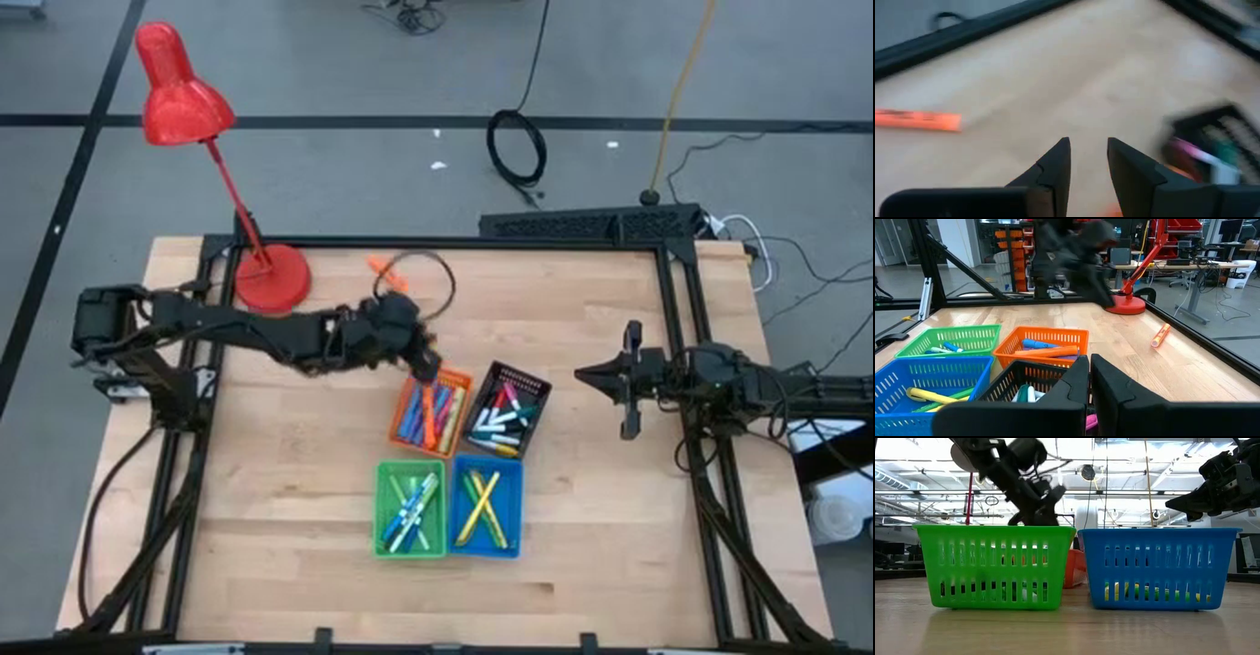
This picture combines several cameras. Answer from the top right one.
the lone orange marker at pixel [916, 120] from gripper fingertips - 20 cm
